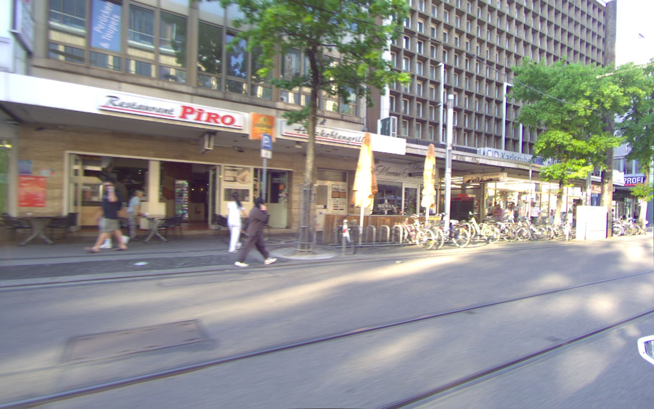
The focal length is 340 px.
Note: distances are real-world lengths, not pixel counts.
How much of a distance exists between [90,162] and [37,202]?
8.74 ft

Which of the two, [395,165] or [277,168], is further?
[395,165]

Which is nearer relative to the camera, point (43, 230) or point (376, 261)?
point (376, 261)

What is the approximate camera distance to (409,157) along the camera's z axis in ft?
50.7

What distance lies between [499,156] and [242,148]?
40.4 ft

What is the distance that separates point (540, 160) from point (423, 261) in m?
14.1

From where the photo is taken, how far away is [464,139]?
64.7ft

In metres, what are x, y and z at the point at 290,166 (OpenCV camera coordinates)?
(-1.60, -1.58, 13.62)

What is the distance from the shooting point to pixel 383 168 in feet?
53.2

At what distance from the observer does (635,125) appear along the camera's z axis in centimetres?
1978

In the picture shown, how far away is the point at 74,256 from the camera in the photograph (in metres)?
7.54

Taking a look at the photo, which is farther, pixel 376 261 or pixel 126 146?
pixel 126 146

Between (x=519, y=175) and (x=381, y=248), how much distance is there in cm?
1662

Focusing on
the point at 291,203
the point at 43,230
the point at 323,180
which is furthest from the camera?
the point at 323,180

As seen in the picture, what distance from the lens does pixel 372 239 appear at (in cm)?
1188

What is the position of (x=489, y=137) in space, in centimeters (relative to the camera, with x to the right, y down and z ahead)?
(978, -409, 2046)

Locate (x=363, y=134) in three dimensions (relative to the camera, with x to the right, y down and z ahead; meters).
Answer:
(1.08, -2.22, 10.75)

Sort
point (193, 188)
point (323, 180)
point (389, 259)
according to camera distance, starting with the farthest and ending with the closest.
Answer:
point (193, 188) > point (323, 180) > point (389, 259)

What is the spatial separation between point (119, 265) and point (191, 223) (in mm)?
8020

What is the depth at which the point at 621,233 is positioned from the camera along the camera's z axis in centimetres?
1945

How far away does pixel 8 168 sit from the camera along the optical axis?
9.48 metres

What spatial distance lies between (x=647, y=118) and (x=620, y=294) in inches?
791

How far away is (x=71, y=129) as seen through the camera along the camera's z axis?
999cm
